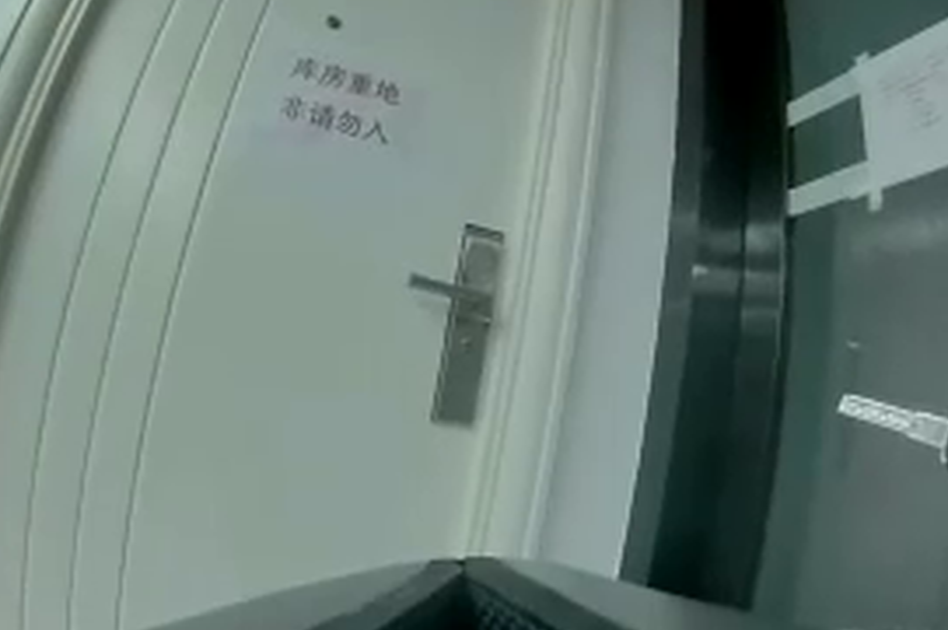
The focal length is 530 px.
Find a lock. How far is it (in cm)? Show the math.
Location: (460, 327)
Edge pixels: (431, 422), (463, 232)
Size in the image = √((463 − 431)² + (422 − 232)²) = 193 px
Real size ≈ 32.2 cm
Distance = focal length × real size ÷ size in the image = 530 × 32.2 ÷ 193 = 88.4 cm
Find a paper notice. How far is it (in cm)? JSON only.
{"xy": [337, 99], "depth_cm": 86.5}
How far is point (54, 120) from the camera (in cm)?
72.9
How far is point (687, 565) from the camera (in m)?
0.808
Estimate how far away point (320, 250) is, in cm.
83.0
